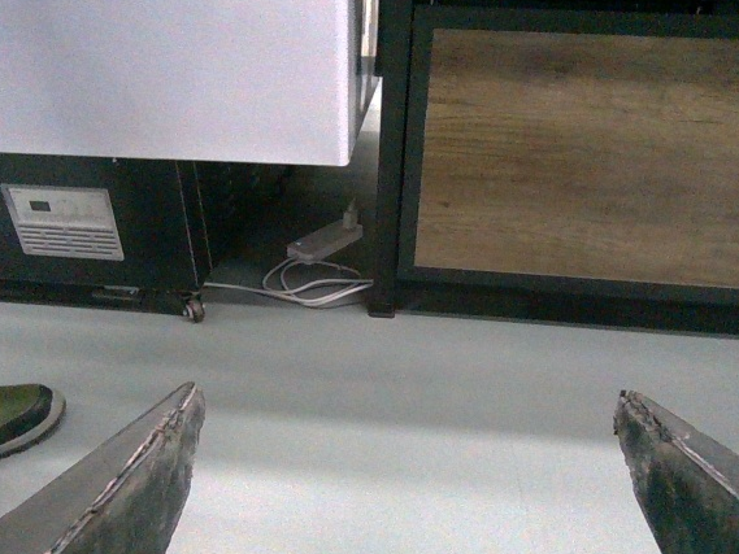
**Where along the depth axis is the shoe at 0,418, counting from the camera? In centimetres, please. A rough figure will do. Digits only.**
72

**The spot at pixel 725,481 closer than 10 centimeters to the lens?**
Yes

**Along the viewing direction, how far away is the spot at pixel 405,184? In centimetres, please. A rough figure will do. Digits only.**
86

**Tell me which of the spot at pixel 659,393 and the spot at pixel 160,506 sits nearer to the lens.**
spot at pixel 160,506

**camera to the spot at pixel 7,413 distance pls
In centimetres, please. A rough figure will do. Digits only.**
73

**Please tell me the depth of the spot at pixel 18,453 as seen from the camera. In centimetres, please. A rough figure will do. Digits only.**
73

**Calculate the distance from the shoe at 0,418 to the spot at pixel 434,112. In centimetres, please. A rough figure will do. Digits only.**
79

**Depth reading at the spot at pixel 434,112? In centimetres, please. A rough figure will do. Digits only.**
82

